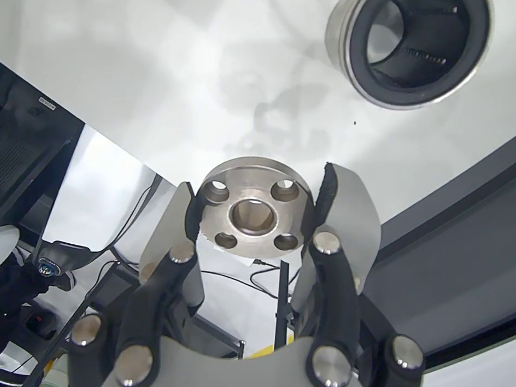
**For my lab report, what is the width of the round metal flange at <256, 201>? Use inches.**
around 1.8 in

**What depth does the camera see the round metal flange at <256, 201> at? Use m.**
around 0.120 m

